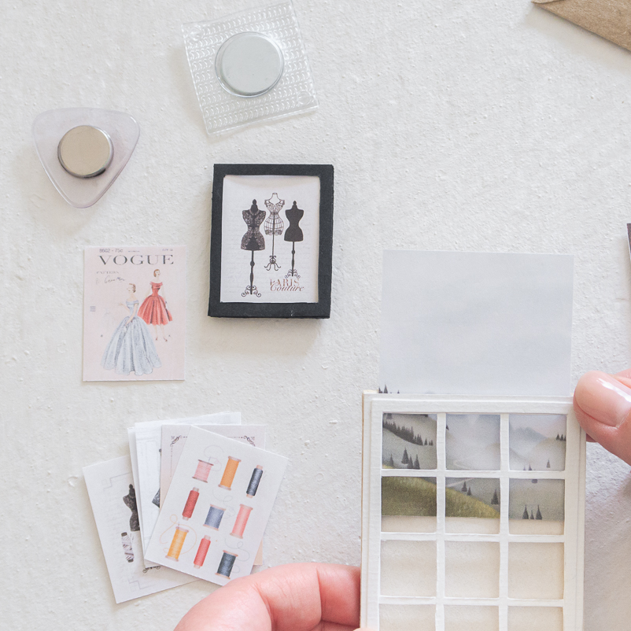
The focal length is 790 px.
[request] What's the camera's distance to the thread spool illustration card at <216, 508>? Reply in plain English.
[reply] The thread spool illustration card at <216, 508> has a depth from the camera of 20.4 centimeters.
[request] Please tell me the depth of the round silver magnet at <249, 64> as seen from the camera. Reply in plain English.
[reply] The z-distance from the camera to the round silver magnet at <249, 64> is 20.6 centimeters.
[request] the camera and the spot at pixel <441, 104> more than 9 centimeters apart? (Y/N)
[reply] Y
